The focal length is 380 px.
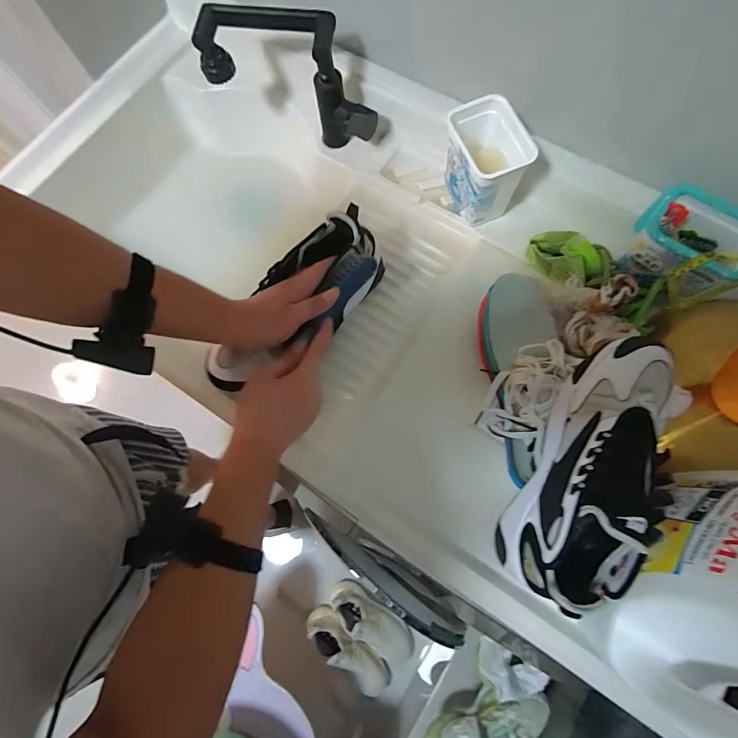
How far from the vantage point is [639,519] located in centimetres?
33.9

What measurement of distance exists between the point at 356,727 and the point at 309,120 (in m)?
1.607

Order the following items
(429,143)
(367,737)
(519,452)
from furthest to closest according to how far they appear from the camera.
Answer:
1. (367,737)
2. (429,143)
3. (519,452)

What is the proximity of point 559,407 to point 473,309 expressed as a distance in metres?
0.193

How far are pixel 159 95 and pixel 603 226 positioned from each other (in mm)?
826

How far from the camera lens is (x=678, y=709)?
0.291 metres

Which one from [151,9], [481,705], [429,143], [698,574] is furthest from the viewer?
[481,705]

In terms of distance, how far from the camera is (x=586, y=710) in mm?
969

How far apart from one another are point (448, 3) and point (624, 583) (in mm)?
901

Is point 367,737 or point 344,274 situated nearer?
point 344,274

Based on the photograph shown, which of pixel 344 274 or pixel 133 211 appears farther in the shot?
pixel 133 211

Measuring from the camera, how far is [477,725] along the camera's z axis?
0.878 metres

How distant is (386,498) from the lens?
0.495 metres

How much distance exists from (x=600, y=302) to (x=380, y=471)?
1.147 ft

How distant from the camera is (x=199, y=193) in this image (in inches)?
32.01

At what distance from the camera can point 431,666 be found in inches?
49.11

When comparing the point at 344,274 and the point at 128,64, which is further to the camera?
the point at 128,64

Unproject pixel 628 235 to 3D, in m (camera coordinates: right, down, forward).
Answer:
(0.379, -0.195, 0.554)

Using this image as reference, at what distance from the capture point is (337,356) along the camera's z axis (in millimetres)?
542

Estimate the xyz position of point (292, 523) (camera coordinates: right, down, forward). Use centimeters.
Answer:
(-26.6, 53.4, 131.6)

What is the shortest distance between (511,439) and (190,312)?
1.315 feet

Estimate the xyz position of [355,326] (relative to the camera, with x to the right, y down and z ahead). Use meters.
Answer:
(-0.021, -0.062, 0.559)

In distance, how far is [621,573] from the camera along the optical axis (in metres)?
0.369
